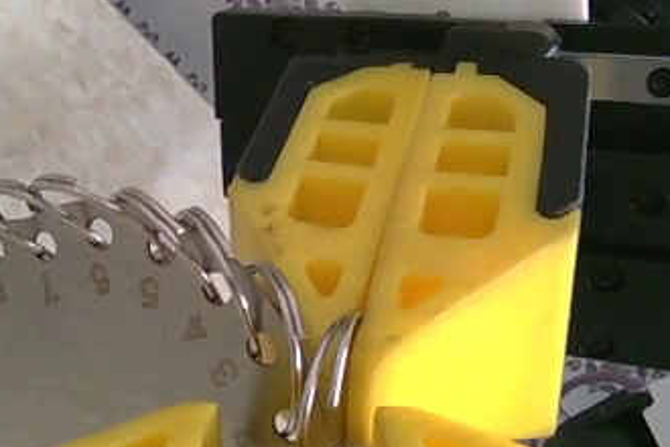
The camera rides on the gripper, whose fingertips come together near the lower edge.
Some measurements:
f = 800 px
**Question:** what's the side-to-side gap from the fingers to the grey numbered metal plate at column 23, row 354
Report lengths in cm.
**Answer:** 4 centimeters to the left, more or less.

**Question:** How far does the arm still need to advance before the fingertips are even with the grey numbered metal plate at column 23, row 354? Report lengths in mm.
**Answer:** 23 millimeters from the fingertips.

